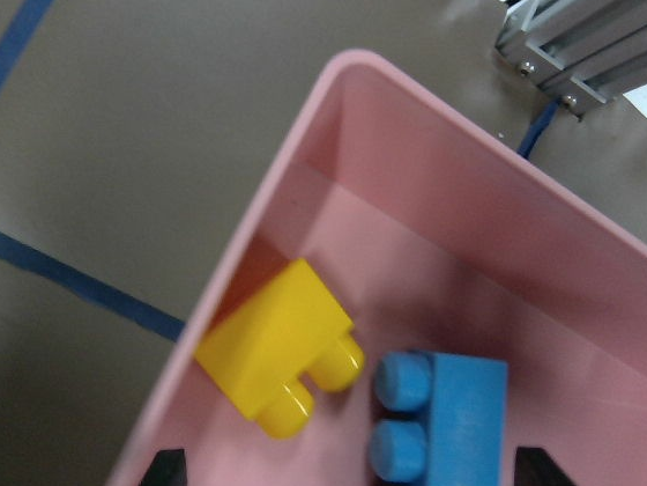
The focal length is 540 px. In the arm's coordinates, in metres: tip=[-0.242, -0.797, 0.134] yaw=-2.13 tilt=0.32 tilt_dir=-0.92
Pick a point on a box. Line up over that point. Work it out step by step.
Box: pixel (451, 248)
Spot straight below the gripper: (310, 414)
Gap right in the picture ~ 0.078 m
Gap up in the picture ~ 0.087 m
Picture right, in the arm's axes = (cos(yaw), sin(yaw)) = (cos(-2.13), sin(-2.13)) = (-0.531, -0.848)
Picture up, in the arm's axes = (-sin(yaw), cos(yaw)) = (0.848, -0.531)
Move = gap right * picture right + gap up * picture up = 0.078 * (-0.531, -0.848) + 0.087 * (0.848, -0.531) = (0.032, -0.112) m
Goal = tip + move = (-0.242, -0.797) + (0.032, -0.112) = (-0.210, -0.909) m
Distance to move = sqrt(0.032**2 + (-0.112)**2) = 0.116 m
Lined up already (within 0.02 m)? 0.116 >= 0.02, so no
